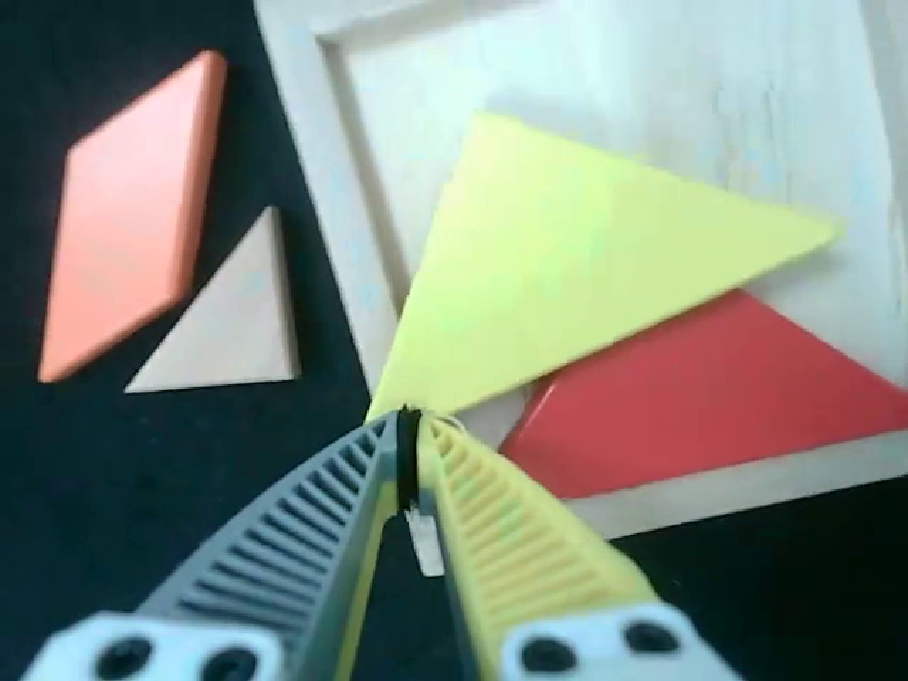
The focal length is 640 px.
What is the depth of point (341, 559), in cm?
8.9
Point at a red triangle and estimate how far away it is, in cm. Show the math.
Position in the image: (710, 390)
Opposite edges: (519, 424), (845, 355)
Apparent size = √((845 − 519)² + (424 − 355)²) = 333 px
Physical size ≈ 6.3 cm
Depth = focal length × physical size ÷ apparent size = 640 × 6.3 ÷ 333 = 12.1 cm
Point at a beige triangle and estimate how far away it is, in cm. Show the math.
Position in the image: (229, 319)
Opposite edges: (196, 295), (298, 374)
Apparent size = √((298 − 196)² + (374 − 295)²) = 129 px
Physical size ≈ 2.5 cm
Depth = focal length × physical size ÷ apparent size = 640 × 2.5 ÷ 129 = 12.4 cm
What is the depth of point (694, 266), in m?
0.117
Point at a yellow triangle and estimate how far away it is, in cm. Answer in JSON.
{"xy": [582, 277], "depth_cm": 11.9}
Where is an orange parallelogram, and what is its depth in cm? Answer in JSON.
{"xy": [129, 213], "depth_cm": 12.5}
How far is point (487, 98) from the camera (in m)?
0.126
